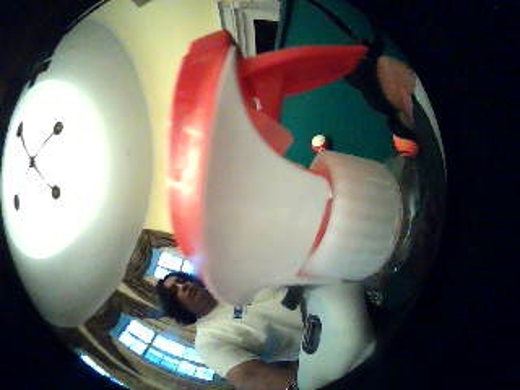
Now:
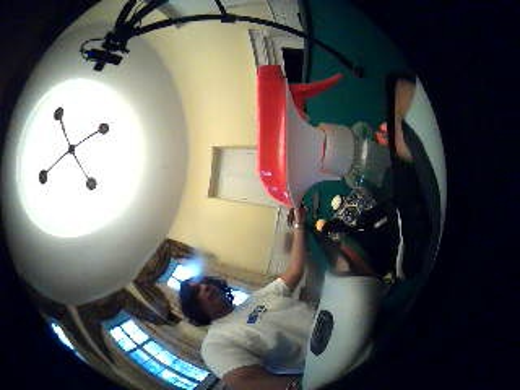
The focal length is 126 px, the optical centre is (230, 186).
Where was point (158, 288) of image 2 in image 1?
[147, 282]
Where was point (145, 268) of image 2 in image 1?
[130, 265]
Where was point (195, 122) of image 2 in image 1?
[157, 100]
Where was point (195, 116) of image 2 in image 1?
[156, 93]
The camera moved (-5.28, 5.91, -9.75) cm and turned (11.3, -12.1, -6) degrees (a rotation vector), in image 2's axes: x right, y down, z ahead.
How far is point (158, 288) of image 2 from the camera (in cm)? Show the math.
Same point in image 1: (147, 282)
Lens distortion: too large to triangulate
Depth ≈ 193.8 cm
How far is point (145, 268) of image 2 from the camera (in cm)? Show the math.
Same point in image 1: (130, 265)
Lens distortion: too large to triangulate
Depth ≈ 224.6 cm
